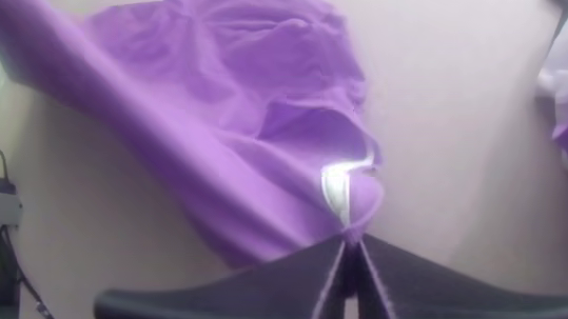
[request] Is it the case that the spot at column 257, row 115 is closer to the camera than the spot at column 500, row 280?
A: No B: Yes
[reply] A
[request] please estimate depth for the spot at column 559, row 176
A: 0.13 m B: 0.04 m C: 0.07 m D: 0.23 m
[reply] D
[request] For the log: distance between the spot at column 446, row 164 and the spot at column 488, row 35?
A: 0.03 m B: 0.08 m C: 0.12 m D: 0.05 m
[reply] C
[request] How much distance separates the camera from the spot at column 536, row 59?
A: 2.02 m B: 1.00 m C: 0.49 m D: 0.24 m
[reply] D
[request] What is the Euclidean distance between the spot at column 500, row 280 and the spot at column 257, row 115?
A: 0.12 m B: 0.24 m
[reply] B
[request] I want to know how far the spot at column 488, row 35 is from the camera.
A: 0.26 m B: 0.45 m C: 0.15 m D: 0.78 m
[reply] A
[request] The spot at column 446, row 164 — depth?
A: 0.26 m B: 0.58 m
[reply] A
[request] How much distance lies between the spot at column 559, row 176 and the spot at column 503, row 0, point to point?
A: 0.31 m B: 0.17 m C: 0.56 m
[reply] B
